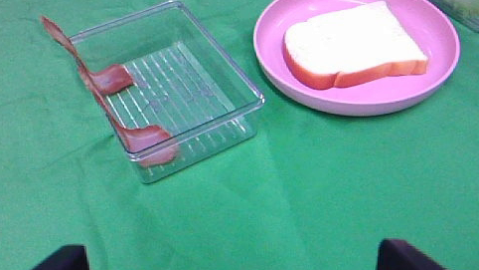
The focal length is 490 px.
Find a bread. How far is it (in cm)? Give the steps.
Pixel: (357, 45)
Edge pixels: (285, 57), (408, 35)
Size in the image = √((408 - 285)² + (57 - 35)²) = 125 px
Real size ≈ 13.1 cm
Distance from the camera = focal length × real size / size in the image = 490 × 13.1 / 125 = 51.4 cm
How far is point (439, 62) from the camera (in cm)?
50.9
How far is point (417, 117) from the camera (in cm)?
48.1
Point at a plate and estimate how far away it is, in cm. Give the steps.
Pixel: (390, 94)
Edge pixels: (254, 46), (459, 46)
Size in the image = 459 - 254 = 205 px
Real size ≈ 20.8 cm
Distance from the camera = focal length × real size / size in the image = 490 × 20.8 / 205 = 49.7 cm
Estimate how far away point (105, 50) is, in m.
0.541
